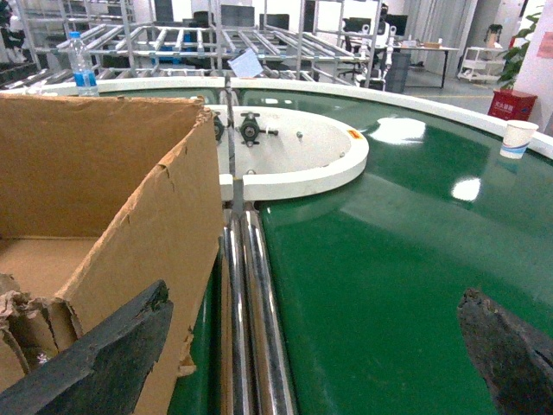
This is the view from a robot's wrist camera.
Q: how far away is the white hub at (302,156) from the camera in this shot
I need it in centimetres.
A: It's roughly 106.0 centimetres from the lens.
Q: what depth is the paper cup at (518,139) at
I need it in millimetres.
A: Somewhere near 888 millimetres.
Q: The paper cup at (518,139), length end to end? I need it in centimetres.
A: Looks like 9.9 centimetres.
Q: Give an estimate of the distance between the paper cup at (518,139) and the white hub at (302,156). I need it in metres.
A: About 0.576 metres, straight-line.
